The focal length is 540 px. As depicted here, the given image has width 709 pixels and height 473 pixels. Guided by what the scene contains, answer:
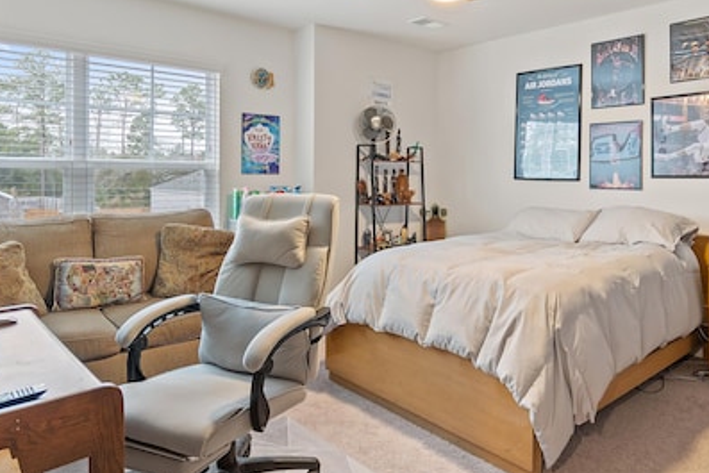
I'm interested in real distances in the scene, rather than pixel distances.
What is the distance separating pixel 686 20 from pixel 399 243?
3.00 metres

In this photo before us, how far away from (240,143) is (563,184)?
274 centimetres

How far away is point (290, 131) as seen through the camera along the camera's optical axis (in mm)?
4827

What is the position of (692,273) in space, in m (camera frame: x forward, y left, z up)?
(3.23, -2.19, -0.25)

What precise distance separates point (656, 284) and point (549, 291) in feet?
3.44

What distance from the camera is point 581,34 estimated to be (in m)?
4.12

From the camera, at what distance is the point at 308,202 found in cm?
265

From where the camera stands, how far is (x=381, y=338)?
9.80ft

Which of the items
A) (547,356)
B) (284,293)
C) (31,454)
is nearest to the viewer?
(31,454)

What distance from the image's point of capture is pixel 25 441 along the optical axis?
1298mm

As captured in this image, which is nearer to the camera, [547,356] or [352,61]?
[547,356]

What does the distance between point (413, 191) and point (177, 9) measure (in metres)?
2.58

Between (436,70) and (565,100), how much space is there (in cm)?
158

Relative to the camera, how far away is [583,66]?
4119mm

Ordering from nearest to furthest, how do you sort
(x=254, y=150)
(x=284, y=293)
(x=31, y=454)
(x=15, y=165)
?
(x=31, y=454), (x=284, y=293), (x=15, y=165), (x=254, y=150)

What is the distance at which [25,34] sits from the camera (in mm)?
3628

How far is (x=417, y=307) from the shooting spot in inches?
108

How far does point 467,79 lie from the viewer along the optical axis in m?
5.11

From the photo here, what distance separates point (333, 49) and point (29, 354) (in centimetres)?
359

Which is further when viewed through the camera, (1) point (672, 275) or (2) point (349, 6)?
(2) point (349, 6)

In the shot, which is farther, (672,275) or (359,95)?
(359,95)

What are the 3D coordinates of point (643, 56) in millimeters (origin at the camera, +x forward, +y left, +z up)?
(3709, -2195, 1368)

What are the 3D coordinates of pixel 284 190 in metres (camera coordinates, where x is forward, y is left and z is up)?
(4.79, 0.58, 0.42)
